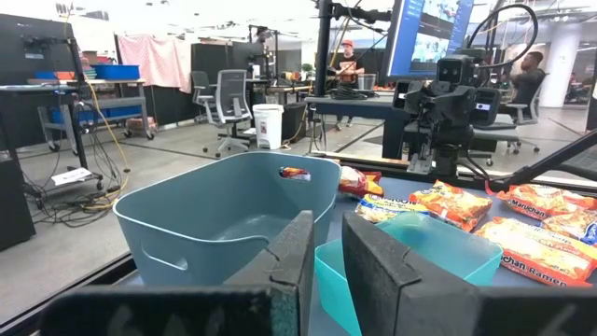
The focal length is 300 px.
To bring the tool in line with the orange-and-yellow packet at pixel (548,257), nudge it right.
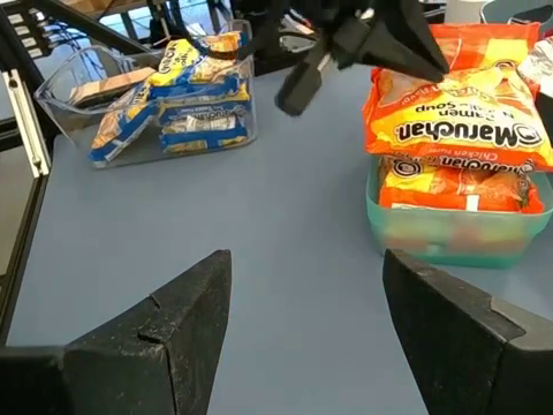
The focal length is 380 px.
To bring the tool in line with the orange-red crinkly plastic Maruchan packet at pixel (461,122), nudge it right.
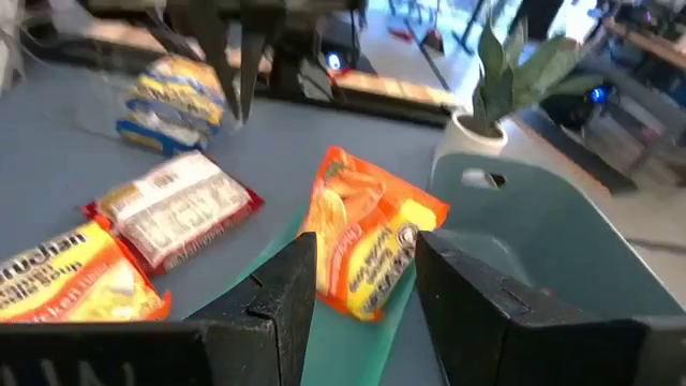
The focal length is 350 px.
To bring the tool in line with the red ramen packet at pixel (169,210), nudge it left.
